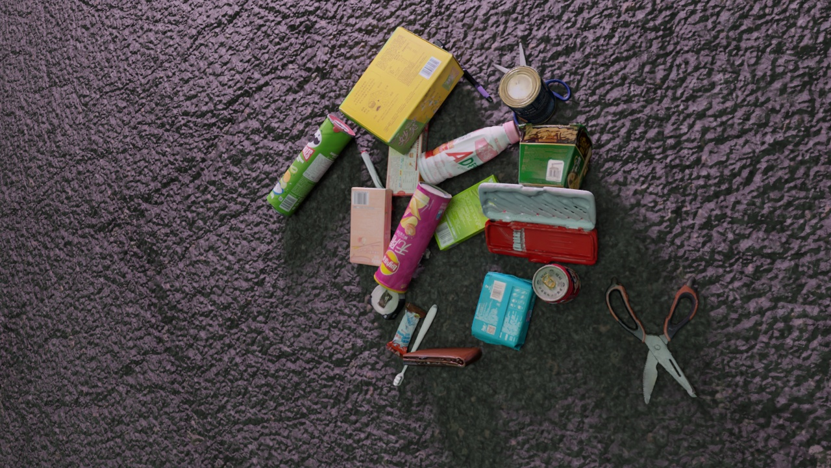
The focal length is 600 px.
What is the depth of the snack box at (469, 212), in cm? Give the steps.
Opposite edges: (495, 176), (440, 249)
True size parallel to the image plane ≈ 17.6 cm
Apparent size = √((495 − 440)² + (249 − 176)²) = 91 px
Distance from the camera = focal length × true size ÷ apparent size = 600 × 17.6 ÷ 91 = 116.0 cm
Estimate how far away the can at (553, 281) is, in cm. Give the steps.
Opposite edges: (531, 283), (580, 283)
True size parallel to the image plane ≈ 8.3 cm
Apparent size = 580 − 531 = 49 px
Distance from the camera = focal length × true size ÷ apparent size = 600 × 8.3 ÷ 49 = 101.6 cm
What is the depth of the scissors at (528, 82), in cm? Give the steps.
Opposite edges: (493, 64), (550, 119)
True size parallel to the image plane ≈ 14.7 cm
Apparent size = √((550 − 493)² + (119 − 64)²) = 79 px
Distance from the camera = focal length × true size ÷ apparent size = 600 × 14.7 ÷ 79 = 111.6 cm
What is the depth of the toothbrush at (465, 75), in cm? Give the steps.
Opposite edges: (435, 40), (492, 102)
True size parallel to the image plane ≈ 16.6 cm
Apparent size = √((492 − 435)² + (102 − 40)²) = 84 px
Distance from the camera = focal length × true size ÷ apparent size = 600 × 16.6 ÷ 84 = 118.6 cm
